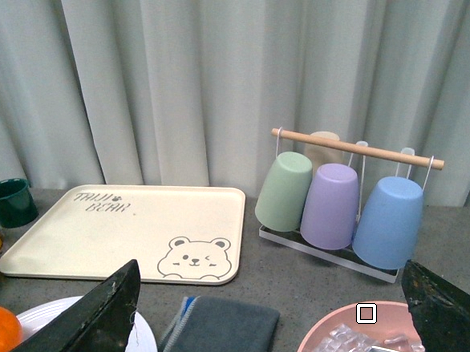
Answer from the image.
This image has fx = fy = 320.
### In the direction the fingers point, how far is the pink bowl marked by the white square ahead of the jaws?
roughly 5.5 inches

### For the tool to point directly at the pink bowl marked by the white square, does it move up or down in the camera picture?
down

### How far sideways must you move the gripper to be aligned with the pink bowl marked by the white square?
4.7 inches right

